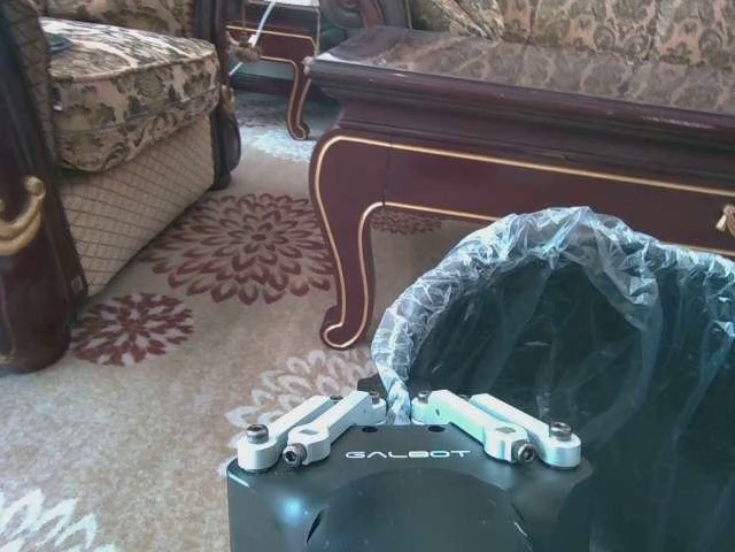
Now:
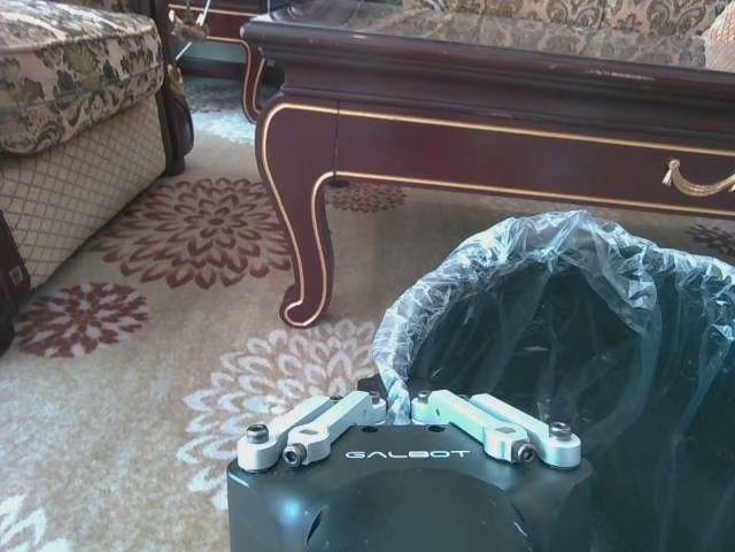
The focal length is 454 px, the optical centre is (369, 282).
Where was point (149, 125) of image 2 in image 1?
[202, 143]
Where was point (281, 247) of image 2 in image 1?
[322, 266]
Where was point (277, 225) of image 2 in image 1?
[318, 244]
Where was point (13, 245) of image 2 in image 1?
[75, 256]
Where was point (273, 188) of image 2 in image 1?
[323, 214]
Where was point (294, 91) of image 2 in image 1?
[350, 124]
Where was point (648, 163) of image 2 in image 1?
[701, 208]
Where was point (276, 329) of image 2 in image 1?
[315, 349]
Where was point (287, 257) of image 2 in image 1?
[328, 277]
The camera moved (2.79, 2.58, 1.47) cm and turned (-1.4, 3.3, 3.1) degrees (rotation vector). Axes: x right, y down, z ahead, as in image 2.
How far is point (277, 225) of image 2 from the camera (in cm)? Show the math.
Match in image 1: (318, 244)
Lens distortion: small
Corrected for the turn = (318, 244) rotated by (1.4, -3.3, -3.1) degrees = (289, 236)
Shift in x = 289 - 277 = 12 px
Pixels from centre = 289 - 369 = -80 px
Depth = (focal length * move right - pixels from centre * move ahead) / shift = (454 * 2.79 - (-80) * 1.47) / 12 = (1266.66 - (-117.6)) / 12 = 1384.26 / 12 = 115.4 cm
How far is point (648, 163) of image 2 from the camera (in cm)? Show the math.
Match in image 1: (701, 208)
Lens distortion: small
Corrected for the turn = (701, 208) rotated by (1.4, -3.3, -3.1) degrees = (659, 183)
Shift in y = 183 - 163 = 20 px
Pixels from centre = 183 - 282 = -99 px
Depth = (focal length * move down - pixels from centre * move ahead) / shift = (454 * 2.58 - (-99) * 1.47) / 20 = (1171.32 - (-145.53)) / 20 = 1316.85 / 20 = 65.8 cm
